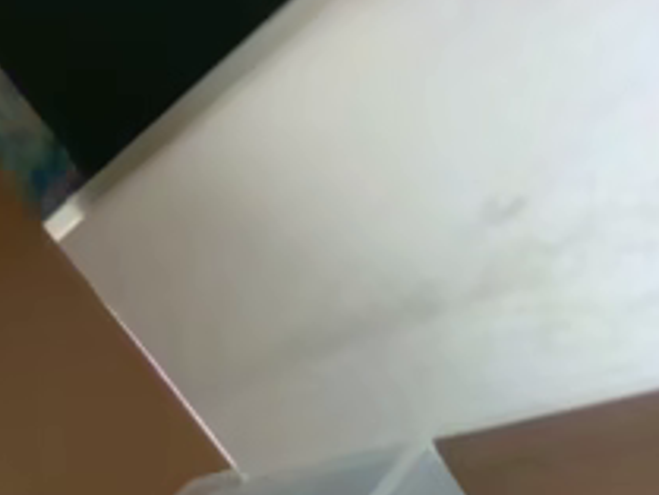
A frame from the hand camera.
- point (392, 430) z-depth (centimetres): 101
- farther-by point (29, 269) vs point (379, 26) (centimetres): 35
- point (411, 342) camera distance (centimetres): 94
